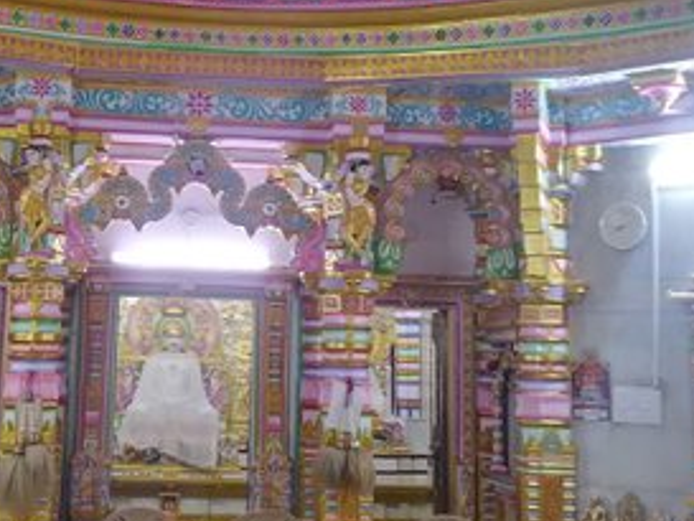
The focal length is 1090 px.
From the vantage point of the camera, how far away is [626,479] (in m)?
8.76

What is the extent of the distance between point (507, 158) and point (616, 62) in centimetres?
136

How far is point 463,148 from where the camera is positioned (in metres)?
9.20

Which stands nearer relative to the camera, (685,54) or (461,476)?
(685,54)

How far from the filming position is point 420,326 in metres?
9.88

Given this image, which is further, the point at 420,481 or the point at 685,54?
the point at 420,481

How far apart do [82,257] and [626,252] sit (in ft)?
14.2

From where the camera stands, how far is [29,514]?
812 centimetres

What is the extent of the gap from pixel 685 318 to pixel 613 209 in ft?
3.32

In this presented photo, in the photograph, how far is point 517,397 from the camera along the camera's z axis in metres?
8.96

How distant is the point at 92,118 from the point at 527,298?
3751 millimetres

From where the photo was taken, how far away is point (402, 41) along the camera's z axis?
8630mm

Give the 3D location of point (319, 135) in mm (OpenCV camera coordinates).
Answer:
(-237, -1020, 8986)

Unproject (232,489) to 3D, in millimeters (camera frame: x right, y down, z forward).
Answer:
(-971, 1934, 9209)

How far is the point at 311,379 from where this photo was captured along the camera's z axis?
9041 mm

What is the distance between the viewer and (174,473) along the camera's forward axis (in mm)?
9154

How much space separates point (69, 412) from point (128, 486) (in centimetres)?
79

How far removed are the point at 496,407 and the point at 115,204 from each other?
3691 mm

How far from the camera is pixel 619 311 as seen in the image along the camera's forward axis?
8922mm

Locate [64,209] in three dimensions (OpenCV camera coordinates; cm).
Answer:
(-222, -40, 841)
